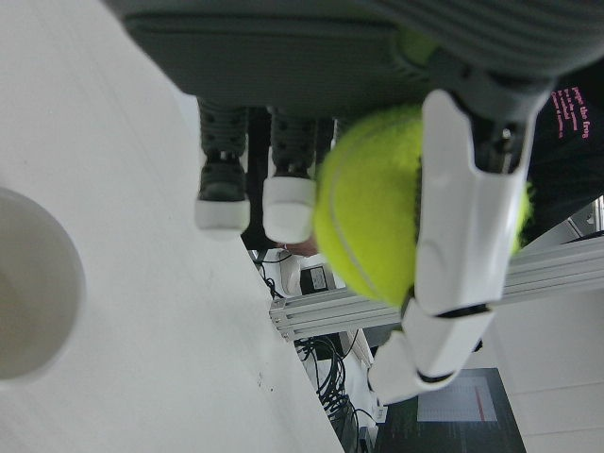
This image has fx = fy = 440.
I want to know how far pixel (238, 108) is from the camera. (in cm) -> About 14 centimeters.
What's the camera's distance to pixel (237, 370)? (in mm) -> About 551 millimeters.
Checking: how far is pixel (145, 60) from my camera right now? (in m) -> About 0.51 meters.
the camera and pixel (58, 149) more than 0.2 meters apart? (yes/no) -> Yes.
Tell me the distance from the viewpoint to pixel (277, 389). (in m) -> About 0.65 meters.
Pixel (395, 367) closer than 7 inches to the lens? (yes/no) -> Yes.
